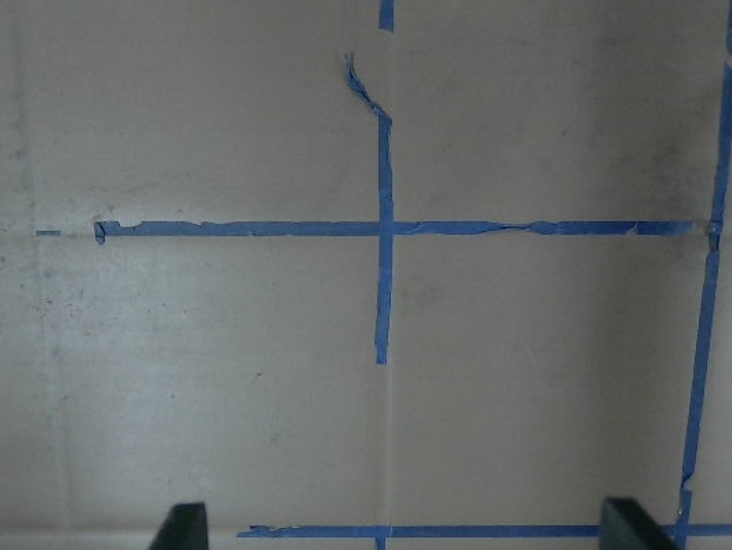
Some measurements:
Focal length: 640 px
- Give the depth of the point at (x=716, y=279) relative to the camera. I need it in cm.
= 47.0
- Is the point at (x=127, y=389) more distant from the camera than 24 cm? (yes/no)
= yes
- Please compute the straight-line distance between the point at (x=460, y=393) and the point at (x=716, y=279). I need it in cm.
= 20.4
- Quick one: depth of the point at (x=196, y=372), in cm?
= 47.5
